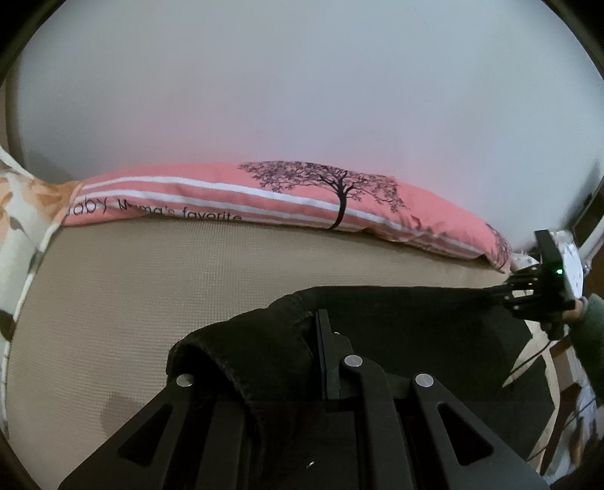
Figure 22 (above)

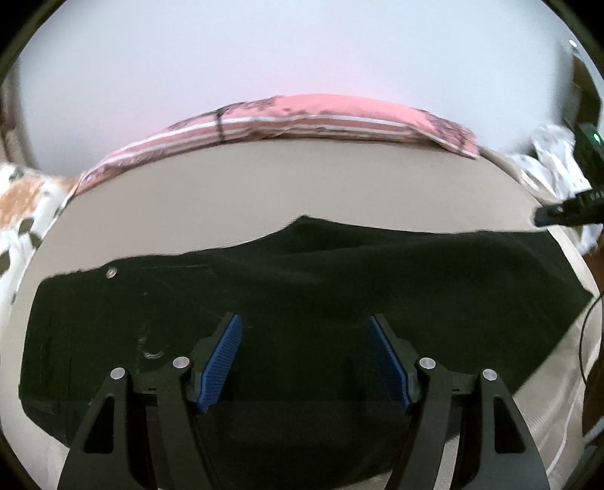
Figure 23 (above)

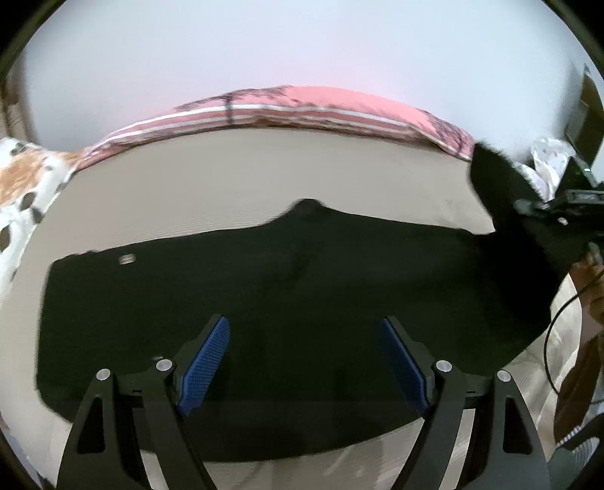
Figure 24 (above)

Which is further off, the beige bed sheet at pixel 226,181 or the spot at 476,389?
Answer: The beige bed sheet at pixel 226,181
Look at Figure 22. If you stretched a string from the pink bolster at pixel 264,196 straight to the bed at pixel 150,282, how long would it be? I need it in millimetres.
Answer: 165 mm
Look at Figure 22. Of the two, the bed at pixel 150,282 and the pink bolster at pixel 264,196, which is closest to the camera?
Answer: The bed
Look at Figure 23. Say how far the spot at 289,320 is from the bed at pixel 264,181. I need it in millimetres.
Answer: 224 mm
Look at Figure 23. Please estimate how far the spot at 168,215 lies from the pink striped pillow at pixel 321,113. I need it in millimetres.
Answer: 310 mm
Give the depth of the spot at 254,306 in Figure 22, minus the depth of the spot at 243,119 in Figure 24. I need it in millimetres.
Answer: -141 mm
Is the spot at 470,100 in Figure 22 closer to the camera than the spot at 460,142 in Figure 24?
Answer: Yep
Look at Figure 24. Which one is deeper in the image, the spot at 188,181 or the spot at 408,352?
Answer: The spot at 188,181
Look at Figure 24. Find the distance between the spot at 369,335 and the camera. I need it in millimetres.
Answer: 183 mm
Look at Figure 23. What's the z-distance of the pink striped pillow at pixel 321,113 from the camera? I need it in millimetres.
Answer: 367 mm
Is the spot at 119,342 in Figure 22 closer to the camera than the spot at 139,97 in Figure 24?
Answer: Yep
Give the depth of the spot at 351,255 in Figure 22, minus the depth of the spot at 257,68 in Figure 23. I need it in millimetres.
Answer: -95 mm
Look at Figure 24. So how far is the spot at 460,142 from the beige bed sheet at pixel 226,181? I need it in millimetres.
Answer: 595 mm
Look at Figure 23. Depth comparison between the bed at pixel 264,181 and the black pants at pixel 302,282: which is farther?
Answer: The bed
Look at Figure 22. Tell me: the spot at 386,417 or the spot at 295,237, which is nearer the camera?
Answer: The spot at 386,417
